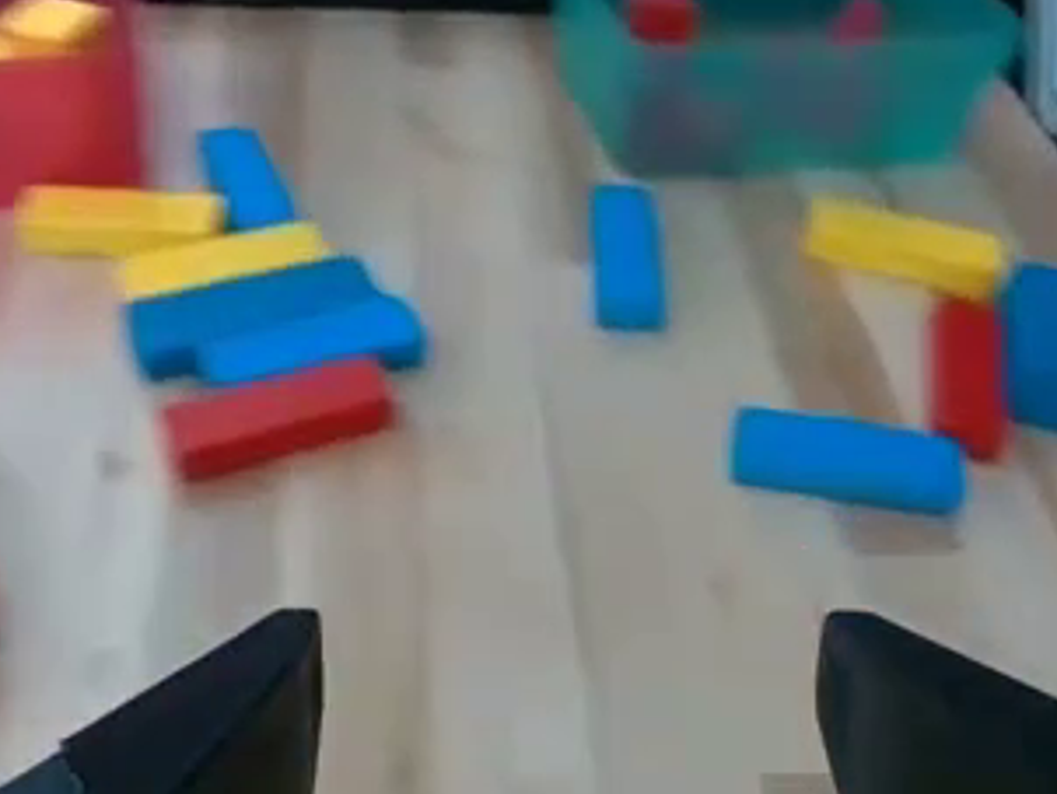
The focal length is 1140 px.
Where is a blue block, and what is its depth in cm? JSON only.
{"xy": [855, 463], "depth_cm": 37.3}
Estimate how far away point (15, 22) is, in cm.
43.6
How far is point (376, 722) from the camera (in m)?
0.31
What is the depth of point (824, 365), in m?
0.43
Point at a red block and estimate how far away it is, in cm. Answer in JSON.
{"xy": [309, 410], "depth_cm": 37.3}
